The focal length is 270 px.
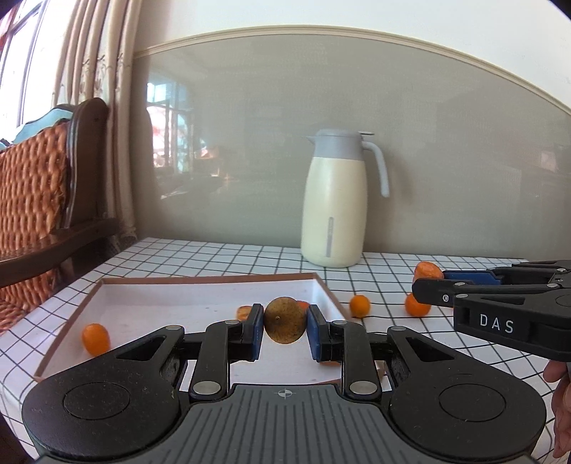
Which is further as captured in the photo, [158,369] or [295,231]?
[295,231]

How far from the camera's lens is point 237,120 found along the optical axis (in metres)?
0.603

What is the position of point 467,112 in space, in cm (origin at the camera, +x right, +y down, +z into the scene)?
(48.7, -35.5, 52.0)

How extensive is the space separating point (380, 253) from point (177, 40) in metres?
0.801

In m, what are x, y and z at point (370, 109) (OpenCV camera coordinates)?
(0.208, -0.329, 0.559)

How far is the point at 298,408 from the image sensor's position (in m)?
0.054

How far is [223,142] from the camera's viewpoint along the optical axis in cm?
62.2

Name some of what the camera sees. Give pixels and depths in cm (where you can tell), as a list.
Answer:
- small orange fruit (96, 338): 23.6 cm
- round brownish-green fruit (285, 321): 13.8 cm
- orange woven cushion (35, 200)
- shallow white tray (107, 295): 33.7 cm
- orange slice (243, 311)

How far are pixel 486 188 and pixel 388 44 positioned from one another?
469 millimetres

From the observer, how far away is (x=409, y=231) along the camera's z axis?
638 millimetres

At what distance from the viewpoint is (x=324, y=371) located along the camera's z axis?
0.264 metres

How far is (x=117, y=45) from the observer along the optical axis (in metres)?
0.491

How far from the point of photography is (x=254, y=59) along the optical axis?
1.793 feet

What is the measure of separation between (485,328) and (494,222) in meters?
0.729

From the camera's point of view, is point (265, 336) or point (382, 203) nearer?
point (265, 336)

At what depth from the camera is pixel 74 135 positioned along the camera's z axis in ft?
1.524

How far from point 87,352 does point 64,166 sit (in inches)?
20.08

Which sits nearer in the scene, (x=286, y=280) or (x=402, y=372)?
(x=402, y=372)
